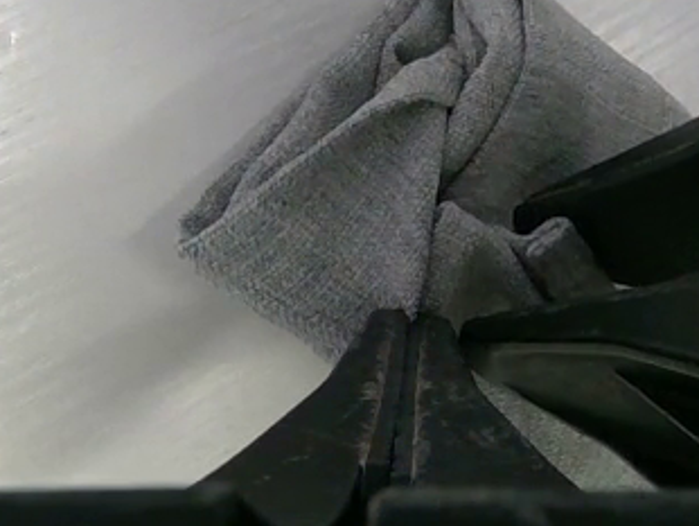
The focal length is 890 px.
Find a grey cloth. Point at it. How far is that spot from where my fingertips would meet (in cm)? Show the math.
Where the fingertips would meet: at (411, 328), depth ≈ 14.9 cm
Grey cloth: at (366, 202), depth ≈ 14.9 cm
Ahead = object depth − fingertip depth = 14.9 − 14.9 = 0.0 cm
Right of the fingertips ≈ -0.8 cm
Down from the fingertips ≈ -2.1 cm
Total distance = √(ahead² + right² + down²) = √(0.0² + (-0.8)² + (-2.1)²) = 2.2 cm
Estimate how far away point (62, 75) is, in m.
0.152
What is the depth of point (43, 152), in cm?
15.4
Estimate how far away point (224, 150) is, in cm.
16.6
